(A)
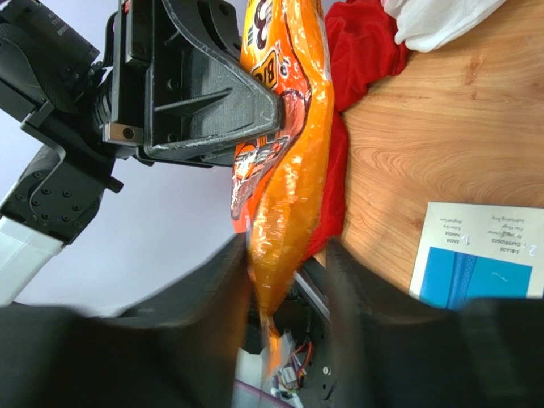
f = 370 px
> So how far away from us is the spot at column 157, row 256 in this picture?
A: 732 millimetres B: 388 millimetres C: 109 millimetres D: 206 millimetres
A: 732 millimetres
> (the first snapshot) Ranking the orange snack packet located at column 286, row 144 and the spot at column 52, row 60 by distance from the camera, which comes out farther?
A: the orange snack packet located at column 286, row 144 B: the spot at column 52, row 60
B: the spot at column 52, row 60
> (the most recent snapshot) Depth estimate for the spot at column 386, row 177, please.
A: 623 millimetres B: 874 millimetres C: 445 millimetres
C: 445 millimetres
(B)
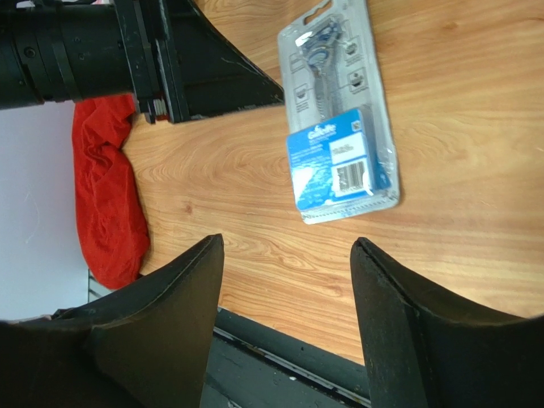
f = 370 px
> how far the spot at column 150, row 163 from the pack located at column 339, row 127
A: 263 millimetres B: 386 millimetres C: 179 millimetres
B: 386 millimetres
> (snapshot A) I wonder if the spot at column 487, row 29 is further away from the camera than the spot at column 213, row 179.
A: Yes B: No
B: No
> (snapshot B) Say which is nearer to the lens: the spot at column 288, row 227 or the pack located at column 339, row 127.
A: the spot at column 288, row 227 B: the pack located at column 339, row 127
B: the pack located at column 339, row 127
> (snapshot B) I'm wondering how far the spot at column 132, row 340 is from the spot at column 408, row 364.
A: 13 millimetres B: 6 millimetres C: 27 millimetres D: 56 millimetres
D: 56 millimetres
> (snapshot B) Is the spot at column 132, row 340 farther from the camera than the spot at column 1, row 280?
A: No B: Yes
A: No
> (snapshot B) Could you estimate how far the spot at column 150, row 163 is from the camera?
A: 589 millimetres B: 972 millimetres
A: 589 millimetres
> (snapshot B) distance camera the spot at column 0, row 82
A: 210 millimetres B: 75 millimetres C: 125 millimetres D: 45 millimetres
A: 210 millimetres
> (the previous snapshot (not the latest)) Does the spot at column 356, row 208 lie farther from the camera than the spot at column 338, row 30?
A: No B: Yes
A: No
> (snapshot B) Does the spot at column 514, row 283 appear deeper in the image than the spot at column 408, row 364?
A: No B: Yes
B: Yes
